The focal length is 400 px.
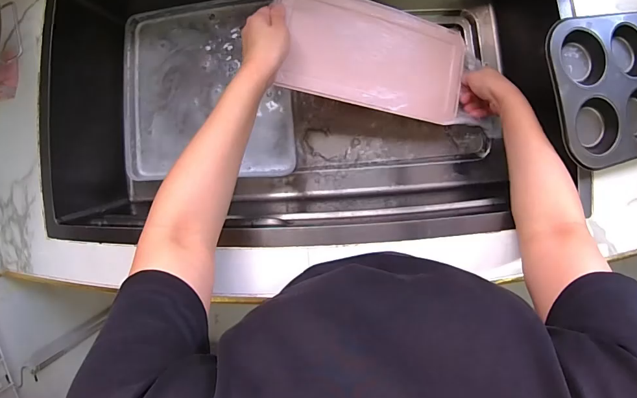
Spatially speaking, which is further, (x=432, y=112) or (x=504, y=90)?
(x=432, y=112)

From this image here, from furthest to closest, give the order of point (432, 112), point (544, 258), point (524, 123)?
point (432, 112) → point (524, 123) → point (544, 258)

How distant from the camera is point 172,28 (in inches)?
25.42

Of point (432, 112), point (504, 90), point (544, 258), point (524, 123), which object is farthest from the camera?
point (432, 112)

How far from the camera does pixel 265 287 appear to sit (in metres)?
0.45

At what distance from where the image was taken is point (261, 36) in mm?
439

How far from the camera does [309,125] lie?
652 mm

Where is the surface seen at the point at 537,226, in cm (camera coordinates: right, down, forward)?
(22.3, 3.5, 36.5)

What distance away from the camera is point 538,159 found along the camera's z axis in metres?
0.40

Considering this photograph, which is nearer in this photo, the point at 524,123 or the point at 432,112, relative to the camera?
the point at 524,123

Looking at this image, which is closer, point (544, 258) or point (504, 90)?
point (544, 258)

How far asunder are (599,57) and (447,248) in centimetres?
31.2

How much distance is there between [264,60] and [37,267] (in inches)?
19.11

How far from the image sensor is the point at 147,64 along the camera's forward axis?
2.174 feet

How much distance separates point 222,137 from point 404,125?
0.35 metres

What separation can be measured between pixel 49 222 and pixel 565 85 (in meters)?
0.72

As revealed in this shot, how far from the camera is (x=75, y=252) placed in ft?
1.65

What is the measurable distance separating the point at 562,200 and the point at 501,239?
9.7 centimetres

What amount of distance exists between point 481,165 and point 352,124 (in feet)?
0.75

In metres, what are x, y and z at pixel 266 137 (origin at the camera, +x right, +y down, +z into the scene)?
(-0.085, -0.099, 0.640)

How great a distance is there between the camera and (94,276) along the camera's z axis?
1.651 ft

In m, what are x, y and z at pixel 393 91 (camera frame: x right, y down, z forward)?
(0.108, -0.153, 0.548)

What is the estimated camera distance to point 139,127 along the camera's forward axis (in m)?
0.68
